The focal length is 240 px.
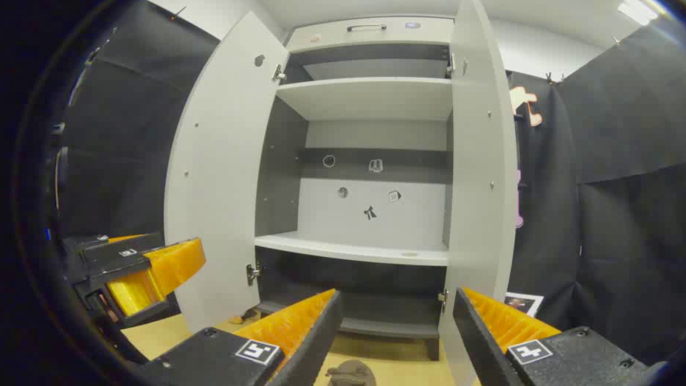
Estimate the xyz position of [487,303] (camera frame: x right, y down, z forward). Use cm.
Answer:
(7.9, 7.4, 10.3)

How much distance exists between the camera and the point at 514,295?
0.603 metres

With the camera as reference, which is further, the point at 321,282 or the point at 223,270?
the point at 321,282

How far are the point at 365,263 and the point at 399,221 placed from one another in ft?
0.614

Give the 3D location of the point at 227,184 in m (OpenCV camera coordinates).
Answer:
(-0.250, -0.022, 0.462)

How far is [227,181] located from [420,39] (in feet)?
2.059

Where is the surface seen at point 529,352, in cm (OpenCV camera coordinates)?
(6.3, 6.8, 4.5)

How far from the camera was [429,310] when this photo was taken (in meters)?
0.497

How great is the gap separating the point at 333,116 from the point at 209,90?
47.8 centimetres

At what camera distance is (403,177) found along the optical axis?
2.379 feet

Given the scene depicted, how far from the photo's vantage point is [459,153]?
36.4cm

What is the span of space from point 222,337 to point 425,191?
27.72 inches

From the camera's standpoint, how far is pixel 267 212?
2.045 ft

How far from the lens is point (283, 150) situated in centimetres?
69.4

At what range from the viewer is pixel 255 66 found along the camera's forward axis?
0.469 metres

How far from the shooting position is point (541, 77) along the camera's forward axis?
849mm

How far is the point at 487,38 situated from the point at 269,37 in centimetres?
53.6

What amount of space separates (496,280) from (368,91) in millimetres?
567

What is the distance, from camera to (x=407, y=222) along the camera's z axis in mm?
708

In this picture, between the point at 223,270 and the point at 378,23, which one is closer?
the point at 223,270

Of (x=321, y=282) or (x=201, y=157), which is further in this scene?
(x=321, y=282)

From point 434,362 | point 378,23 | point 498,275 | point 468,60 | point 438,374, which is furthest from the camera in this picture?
point 378,23

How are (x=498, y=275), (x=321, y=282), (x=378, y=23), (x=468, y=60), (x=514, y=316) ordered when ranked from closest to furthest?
(x=514, y=316) < (x=498, y=275) < (x=468, y=60) < (x=378, y=23) < (x=321, y=282)
